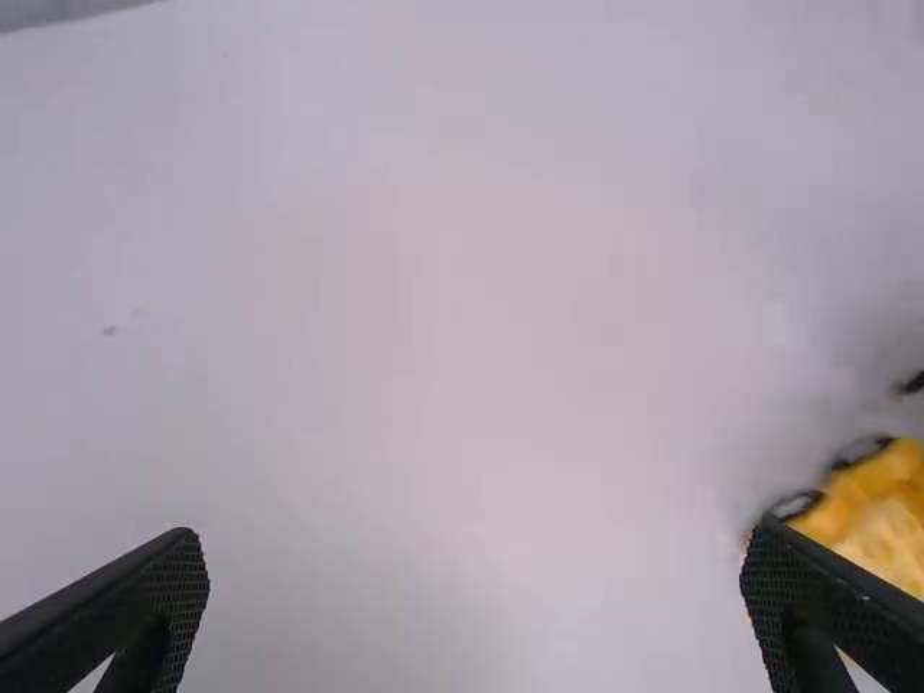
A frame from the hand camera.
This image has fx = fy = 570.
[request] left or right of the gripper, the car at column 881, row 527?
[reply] The car at column 881, row 527? right.
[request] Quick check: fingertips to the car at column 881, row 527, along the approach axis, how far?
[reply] 3.5 inches ahead.
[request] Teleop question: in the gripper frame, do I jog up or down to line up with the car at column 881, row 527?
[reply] Move the gripper down.
